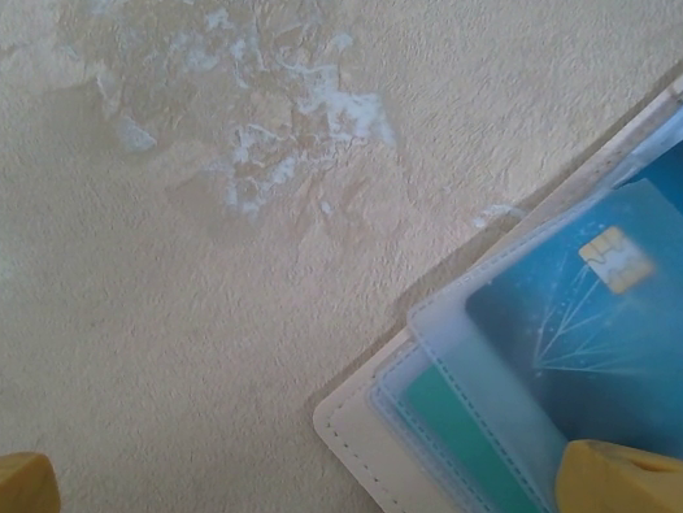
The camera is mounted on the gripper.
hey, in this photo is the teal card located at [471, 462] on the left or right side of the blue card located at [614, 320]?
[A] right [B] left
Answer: [B] left
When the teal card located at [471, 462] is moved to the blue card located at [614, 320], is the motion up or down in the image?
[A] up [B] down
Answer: [A] up
